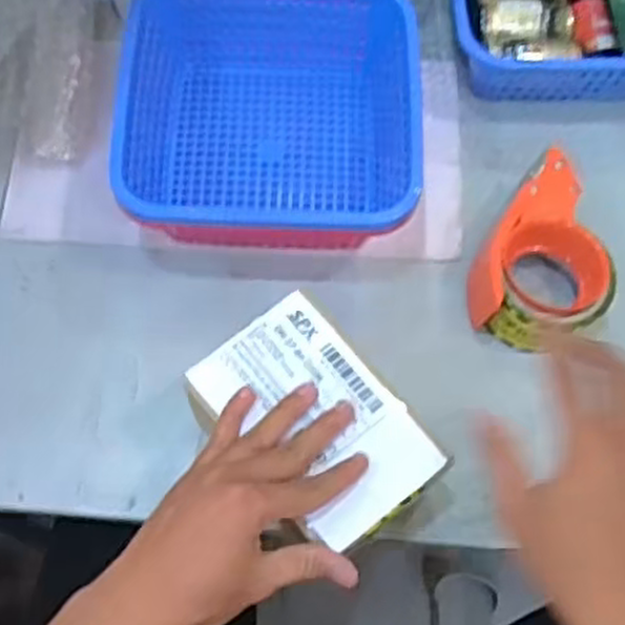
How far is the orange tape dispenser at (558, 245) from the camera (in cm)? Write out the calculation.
Endpoints: (537, 163), (537, 347)
True size ≈ 14.1 cm
Size in pixels = 347 - 163 = 184 px
Focal length ≈ 820 px
Distance = focal length · true size / size in pixels = 820 · 14.1 / 184 = 62.8 cm
